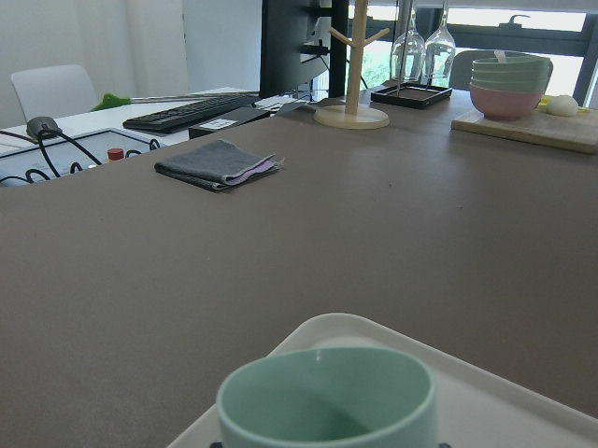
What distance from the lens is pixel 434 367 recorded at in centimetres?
27.5

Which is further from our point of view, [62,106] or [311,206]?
[62,106]

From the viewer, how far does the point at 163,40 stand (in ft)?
7.159

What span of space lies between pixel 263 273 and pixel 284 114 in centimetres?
57.7

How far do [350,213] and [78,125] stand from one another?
0.926 meters

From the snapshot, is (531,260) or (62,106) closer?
(531,260)

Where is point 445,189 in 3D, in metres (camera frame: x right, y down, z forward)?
(0.184, -0.046, 0.551)

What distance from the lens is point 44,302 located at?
1.076ft

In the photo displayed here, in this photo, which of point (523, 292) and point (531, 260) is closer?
point (523, 292)

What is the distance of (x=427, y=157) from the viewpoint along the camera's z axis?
0.663 metres

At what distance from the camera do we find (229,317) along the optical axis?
319 millimetres

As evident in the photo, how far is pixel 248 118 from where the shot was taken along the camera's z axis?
0.995 metres

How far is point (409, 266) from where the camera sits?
38.8cm

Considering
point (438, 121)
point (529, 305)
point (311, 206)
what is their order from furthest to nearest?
point (438, 121)
point (311, 206)
point (529, 305)

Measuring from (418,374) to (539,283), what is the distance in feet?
0.822

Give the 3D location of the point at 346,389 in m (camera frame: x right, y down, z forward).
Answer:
(0.018, 0.064, 0.171)

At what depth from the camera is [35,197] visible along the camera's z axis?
0.495 m

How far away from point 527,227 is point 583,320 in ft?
0.514

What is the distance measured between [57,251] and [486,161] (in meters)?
0.580

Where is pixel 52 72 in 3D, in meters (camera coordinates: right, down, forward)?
(-0.990, -0.620, 1.738)

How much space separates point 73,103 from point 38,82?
14.5 cm

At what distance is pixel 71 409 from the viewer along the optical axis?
0.803 feet

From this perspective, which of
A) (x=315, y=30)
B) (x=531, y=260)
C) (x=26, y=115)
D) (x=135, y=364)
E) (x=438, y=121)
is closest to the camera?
(x=135, y=364)
